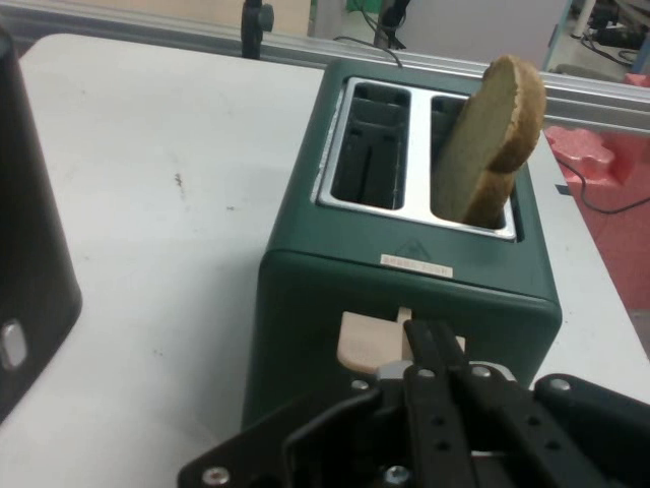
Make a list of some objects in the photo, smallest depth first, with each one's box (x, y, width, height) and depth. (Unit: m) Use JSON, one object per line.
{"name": "green toaster", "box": [244, 61, 318, 365], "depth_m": 0.269}
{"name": "bread slice", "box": [432, 55, 113, 173], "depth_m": 0.294}
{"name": "pink plastic object", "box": [545, 127, 105, 182], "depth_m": 1.134}

